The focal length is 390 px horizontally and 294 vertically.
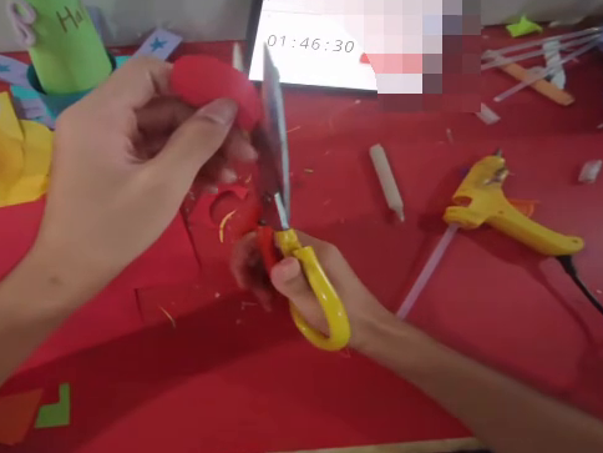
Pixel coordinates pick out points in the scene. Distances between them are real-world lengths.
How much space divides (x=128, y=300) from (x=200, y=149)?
21.6cm

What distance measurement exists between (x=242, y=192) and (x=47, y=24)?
235 millimetres

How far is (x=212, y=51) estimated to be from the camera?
45.4 centimetres

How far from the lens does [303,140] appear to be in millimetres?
432

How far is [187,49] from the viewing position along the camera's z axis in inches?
17.68

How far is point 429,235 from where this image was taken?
412 mm

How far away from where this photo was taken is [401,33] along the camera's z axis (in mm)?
603

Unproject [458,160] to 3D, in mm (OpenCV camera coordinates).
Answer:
(152, -88, 466)

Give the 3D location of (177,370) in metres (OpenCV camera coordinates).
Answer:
(-0.096, 0.150, 0.293)

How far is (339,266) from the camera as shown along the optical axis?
10.86 inches

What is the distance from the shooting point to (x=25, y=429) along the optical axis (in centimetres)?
24.7

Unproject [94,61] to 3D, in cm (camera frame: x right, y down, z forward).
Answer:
(-18.1, -19.5, 32.0)

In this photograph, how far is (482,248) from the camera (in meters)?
0.42

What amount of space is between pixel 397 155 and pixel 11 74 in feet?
1.45

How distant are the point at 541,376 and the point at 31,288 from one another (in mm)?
393

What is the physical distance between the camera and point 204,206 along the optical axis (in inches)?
14.35
